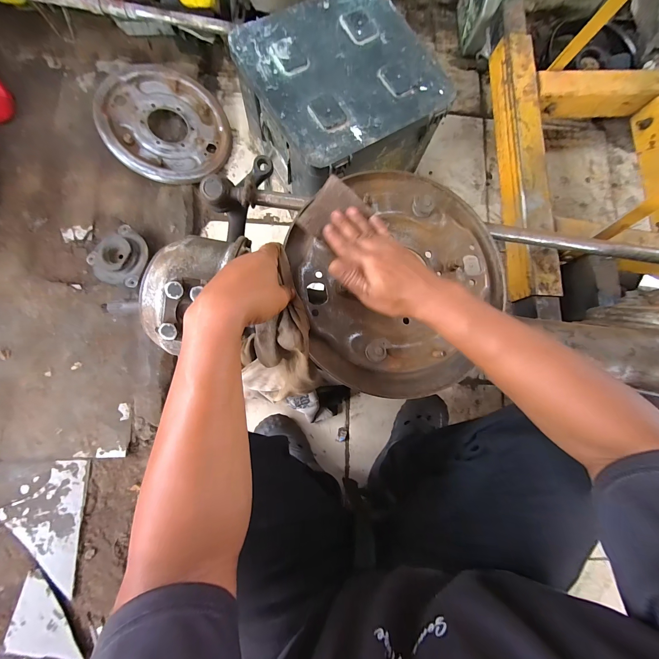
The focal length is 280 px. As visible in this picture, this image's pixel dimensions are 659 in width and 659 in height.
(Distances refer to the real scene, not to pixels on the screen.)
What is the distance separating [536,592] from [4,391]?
0.950 m

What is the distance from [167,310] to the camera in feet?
1.003

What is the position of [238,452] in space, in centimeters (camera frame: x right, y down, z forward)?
(-8.0, 10.8, 24.8)

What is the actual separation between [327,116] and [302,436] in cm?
67.7

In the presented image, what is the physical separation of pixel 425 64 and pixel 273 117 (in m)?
0.346

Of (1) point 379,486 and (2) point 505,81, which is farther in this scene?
(2) point 505,81

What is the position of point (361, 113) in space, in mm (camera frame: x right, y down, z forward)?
(67, -442, 579)

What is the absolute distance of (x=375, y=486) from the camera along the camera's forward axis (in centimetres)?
59.2

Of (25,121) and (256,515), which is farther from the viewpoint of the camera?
(25,121)

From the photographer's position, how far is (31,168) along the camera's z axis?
0.678 metres

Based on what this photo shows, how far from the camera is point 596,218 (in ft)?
2.694

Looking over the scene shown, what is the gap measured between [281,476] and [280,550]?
2.77 inches

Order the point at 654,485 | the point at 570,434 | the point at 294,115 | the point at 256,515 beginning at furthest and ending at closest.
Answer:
the point at 294,115 > the point at 256,515 > the point at 570,434 > the point at 654,485

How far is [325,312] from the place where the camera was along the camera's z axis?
1.173 feet

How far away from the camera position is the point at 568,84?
0.686 metres

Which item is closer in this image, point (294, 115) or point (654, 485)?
point (654, 485)

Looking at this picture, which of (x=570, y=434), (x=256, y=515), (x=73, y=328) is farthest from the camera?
(x=73, y=328)

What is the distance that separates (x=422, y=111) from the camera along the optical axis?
584mm

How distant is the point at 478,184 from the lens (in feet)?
2.683

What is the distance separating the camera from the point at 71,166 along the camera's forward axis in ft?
2.299

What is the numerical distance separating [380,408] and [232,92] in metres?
0.941

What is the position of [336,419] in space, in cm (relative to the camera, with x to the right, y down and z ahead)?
(1.7, 21.9, 68.8)

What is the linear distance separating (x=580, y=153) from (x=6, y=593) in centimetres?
175.5
